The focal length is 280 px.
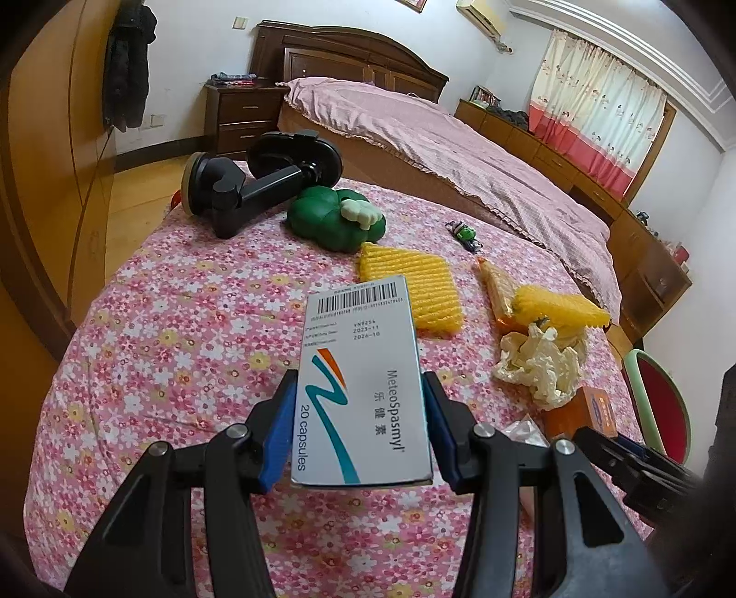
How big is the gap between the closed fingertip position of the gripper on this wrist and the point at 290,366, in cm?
5.3

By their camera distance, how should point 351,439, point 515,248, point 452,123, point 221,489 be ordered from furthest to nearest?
point 452,123 → point 515,248 → point 351,439 → point 221,489

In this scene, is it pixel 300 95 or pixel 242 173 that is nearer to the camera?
pixel 242 173

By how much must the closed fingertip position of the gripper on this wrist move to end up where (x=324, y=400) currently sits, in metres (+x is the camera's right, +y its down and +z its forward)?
(-0.015, 0.001, -0.029)

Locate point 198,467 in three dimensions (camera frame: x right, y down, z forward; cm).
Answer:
(-4.8, 4.7, 6.2)

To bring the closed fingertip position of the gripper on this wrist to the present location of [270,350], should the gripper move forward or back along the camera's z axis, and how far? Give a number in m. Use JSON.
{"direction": "forward", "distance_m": 0.033}

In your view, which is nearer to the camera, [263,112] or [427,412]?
[427,412]

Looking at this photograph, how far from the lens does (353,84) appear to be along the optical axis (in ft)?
4.981

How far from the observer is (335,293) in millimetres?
139

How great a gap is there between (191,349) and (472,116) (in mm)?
3724

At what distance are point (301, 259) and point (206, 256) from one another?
8.0 cm

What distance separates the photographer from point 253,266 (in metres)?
0.205

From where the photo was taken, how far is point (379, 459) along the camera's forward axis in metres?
0.082

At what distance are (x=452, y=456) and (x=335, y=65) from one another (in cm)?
231.7

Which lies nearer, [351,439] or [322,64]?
[351,439]

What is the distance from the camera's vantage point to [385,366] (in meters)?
0.105

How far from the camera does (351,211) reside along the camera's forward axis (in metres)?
0.230

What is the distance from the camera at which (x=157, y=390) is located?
0.121 metres

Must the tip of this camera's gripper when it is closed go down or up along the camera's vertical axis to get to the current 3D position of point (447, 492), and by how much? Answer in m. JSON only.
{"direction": "down", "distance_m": 0.072}

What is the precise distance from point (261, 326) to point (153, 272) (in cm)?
10.0

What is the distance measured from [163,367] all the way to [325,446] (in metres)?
0.112

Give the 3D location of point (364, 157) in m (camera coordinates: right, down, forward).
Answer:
(-0.003, -0.625, 1.087)

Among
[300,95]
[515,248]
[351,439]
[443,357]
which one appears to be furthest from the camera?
[300,95]

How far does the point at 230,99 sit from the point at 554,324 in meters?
1.731

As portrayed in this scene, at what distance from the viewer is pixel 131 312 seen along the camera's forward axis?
0.142m

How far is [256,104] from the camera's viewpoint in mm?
1246

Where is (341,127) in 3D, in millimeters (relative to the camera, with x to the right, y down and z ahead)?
(-109, -816, 1118)
